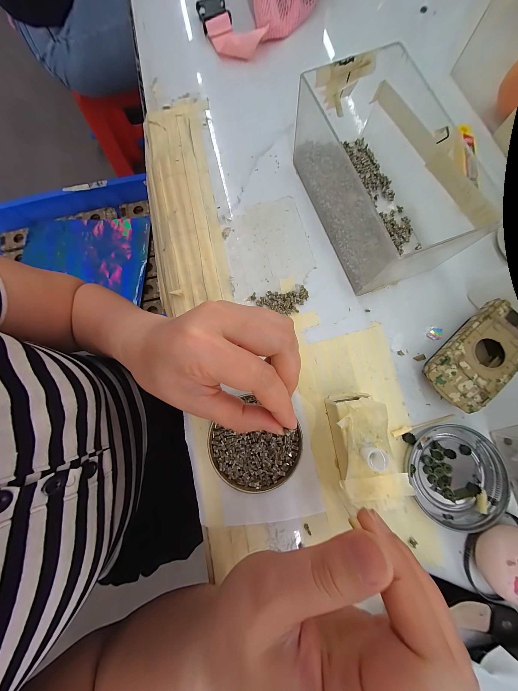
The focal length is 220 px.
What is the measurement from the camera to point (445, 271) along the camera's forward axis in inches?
8.59

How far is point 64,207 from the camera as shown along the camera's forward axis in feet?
1.774

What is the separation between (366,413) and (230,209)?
24.1 centimetres

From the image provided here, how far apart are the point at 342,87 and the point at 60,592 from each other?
44.7 centimetres

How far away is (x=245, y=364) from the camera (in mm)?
111

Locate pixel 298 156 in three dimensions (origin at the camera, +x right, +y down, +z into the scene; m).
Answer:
(0.042, -0.205, 0.238)

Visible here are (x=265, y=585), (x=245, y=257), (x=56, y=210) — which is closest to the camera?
(x=265, y=585)

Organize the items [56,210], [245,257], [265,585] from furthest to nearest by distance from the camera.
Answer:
[56,210], [245,257], [265,585]

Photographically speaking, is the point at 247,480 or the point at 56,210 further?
the point at 56,210

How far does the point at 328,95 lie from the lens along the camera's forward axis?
0.197 metres

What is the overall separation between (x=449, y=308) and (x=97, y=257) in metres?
0.693

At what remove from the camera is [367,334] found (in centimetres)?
21.2

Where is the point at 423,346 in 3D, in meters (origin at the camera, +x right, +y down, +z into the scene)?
(0.157, 0.001, 0.209)

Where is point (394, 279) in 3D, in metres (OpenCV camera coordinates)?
(0.136, -0.066, 0.219)

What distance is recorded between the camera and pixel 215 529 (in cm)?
18.4

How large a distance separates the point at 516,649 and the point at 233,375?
28.4cm

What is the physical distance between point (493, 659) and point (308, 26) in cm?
65.5

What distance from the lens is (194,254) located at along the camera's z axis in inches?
8.80

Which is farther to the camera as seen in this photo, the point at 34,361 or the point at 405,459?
the point at 405,459

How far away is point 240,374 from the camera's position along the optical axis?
110 mm

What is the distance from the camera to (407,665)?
75 mm

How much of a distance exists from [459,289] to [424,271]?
0.127ft

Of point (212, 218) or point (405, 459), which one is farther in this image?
point (212, 218)
